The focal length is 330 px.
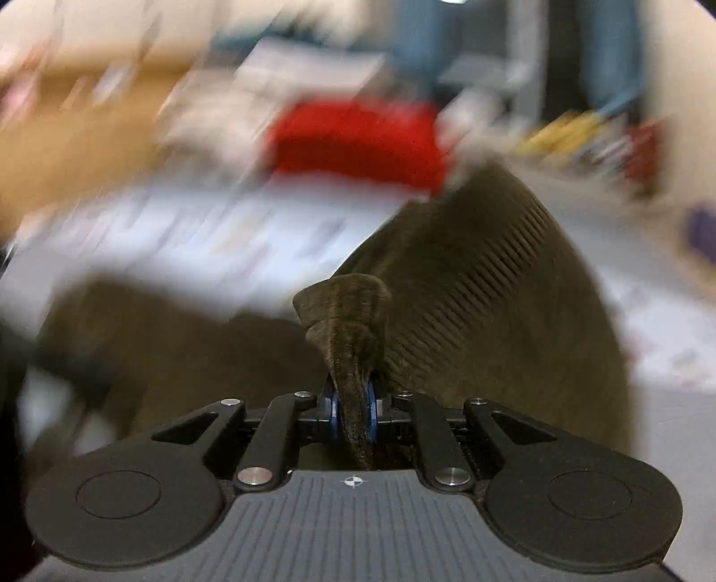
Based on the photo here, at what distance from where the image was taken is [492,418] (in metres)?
0.08

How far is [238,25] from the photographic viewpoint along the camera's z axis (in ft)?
3.43

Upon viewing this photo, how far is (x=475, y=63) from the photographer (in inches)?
66.12

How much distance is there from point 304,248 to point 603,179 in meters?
1.30

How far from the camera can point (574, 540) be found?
0.111 feet

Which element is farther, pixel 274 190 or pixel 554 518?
pixel 274 190

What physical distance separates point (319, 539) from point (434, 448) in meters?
0.04

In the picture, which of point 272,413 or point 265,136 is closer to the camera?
point 272,413

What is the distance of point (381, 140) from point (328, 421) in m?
0.89

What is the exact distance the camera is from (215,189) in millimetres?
926

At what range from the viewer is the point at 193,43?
1194 mm

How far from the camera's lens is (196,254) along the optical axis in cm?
52.8

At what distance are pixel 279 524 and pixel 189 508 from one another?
1.6cm

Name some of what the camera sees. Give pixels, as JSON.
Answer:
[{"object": "pants", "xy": [353, 313]}]

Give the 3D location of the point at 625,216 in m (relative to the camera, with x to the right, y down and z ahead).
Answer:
(1.046, -0.322, 0.948)

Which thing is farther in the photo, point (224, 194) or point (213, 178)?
point (213, 178)

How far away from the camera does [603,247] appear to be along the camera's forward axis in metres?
0.63

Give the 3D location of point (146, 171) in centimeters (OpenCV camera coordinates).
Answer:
(-86.7, -53.8, 114.3)
